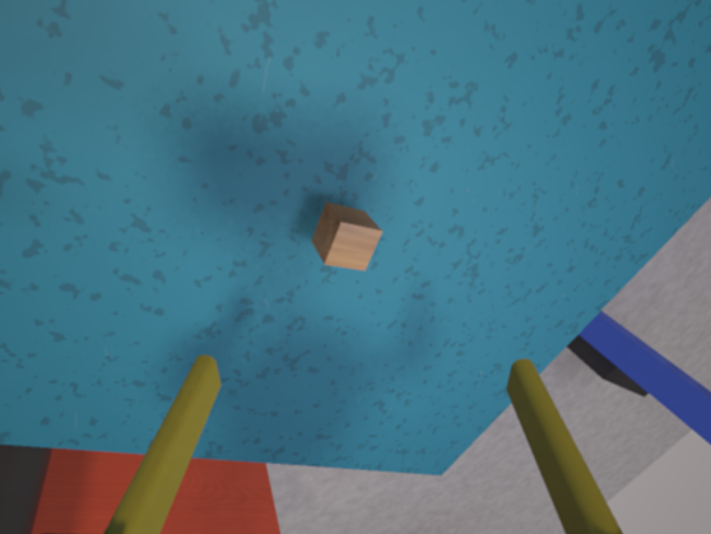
If you stretched a string from point (83, 530) straight to the block at (345, 237), how long would it be? Reply in plain English.
Answer: Straight-line distance, point (83, 530) to the block at (345, 237): 53.7 centimeters.
If you stretched a string from point (658, 301) straight to point (323, 396), how long would it be? Reply in plain English.
Answer: Straight-line distance, point (658, 301) to point (323, 396): 234.0 centimeters.
If you stretched a string from point (466, 295) straight to point (437, 344), how long would it be? Reply in plain English.
Answer: Straight-line distance, point (466, 295) to point (437, 344): 4.8 centimeters.
If you stretched a string from point (417, 228) straight to point (579, 140), how long would it be? Reply in plain English.
Answer: Straight-line distance, point (417, 228) to point (579, 140): 11.8 centimeters.
Which object, the block at (345, 237) or point (417, 228), has more distance to the camera? Reply in plain English.
Answer: Between the block at (345, 237) and point (417, 228), the greater distance from the camera belongs to point (417, 228).
Identify the one closer to the camera: point (437, 344) or point (579, 140). Reply in plain English.
Answer: Between point (437, 344) and point (579, 140), the lens is nearest to point (579, 140).
Depth-wise, how much farther is point (658, 301) than point (83, 530)? Reply in plain English.
Answer: Subtracting the depth of point (83, 530) from that of point (658, 301) gives 158.7 centimeters.
